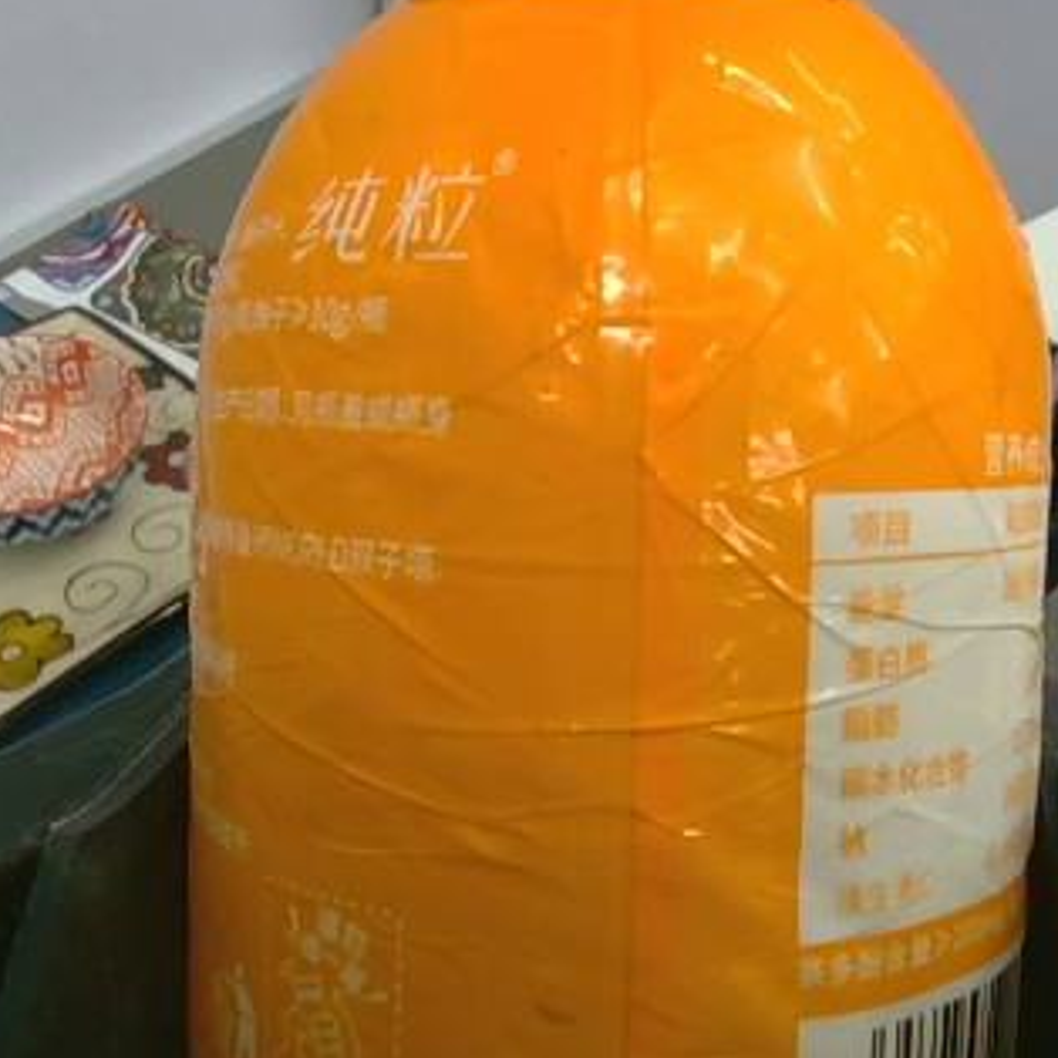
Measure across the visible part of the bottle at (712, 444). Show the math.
Actual size ~ 5.6 cm
Endpoints: (200, 444), (1046, 444)
Apparent size = 1046 - 200 = 846 px
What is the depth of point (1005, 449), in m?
0.082
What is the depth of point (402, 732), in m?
0.075
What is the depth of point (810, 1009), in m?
0.074
